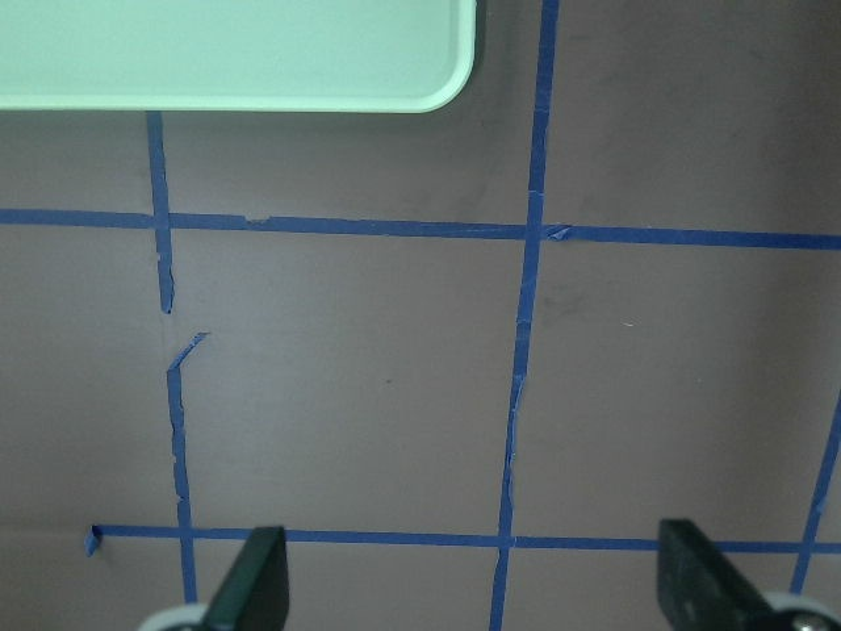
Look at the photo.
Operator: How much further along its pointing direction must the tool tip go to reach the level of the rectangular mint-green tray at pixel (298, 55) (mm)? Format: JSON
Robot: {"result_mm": 225}
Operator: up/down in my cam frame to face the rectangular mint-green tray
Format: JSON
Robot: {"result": "up"}
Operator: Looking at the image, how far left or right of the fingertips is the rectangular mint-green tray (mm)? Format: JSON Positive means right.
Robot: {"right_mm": -88}
